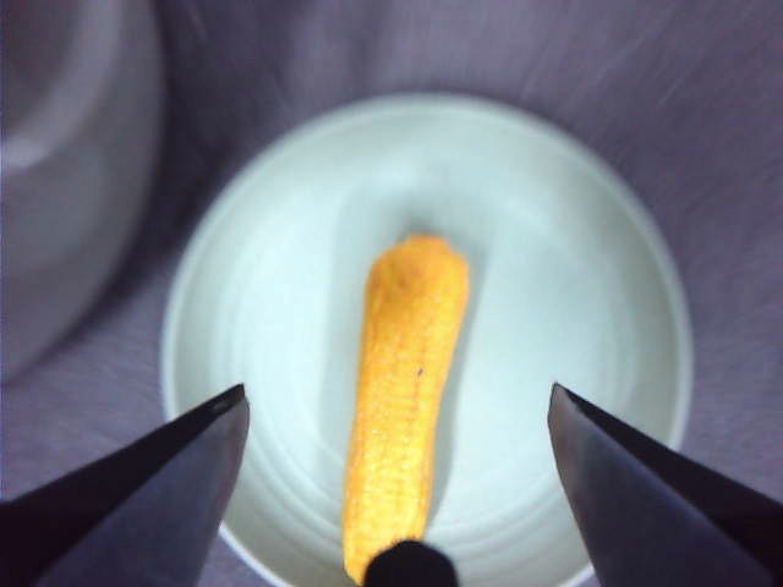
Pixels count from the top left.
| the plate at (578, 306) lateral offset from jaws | 75 mm to the right. |
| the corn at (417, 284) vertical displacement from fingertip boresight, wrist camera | 4 mm up. |
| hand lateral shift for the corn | 6 mm to the right. |
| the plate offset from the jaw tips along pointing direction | 99 mm. |
